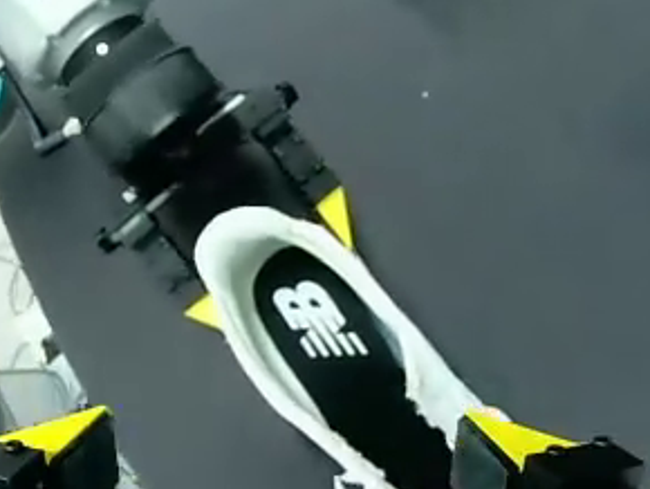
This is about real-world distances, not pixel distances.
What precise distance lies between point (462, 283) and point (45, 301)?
1.087 ft

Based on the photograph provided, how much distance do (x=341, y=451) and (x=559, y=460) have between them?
0.150 meters

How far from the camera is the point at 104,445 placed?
0.100m

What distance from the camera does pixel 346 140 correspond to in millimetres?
336

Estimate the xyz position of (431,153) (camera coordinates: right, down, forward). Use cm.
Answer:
(7.5, -6.3, 32.4)

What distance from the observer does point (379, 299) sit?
238mm

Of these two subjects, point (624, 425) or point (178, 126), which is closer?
point (178, 126)

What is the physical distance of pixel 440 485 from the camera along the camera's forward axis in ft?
0.835

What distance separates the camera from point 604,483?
0.067 m

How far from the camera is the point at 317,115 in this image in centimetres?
34.3

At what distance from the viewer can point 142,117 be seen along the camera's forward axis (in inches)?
7.26

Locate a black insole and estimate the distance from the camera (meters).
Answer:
(319, 326), 0.275 meters

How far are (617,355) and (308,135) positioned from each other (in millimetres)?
273

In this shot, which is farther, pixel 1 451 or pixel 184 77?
pixel 184 77

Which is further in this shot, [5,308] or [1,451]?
[5,308]

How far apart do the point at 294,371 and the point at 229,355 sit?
0.064m

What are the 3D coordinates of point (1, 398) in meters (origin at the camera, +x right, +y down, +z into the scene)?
(-0.687, 0.331, 0.806)

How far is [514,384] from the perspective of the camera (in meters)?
0.287
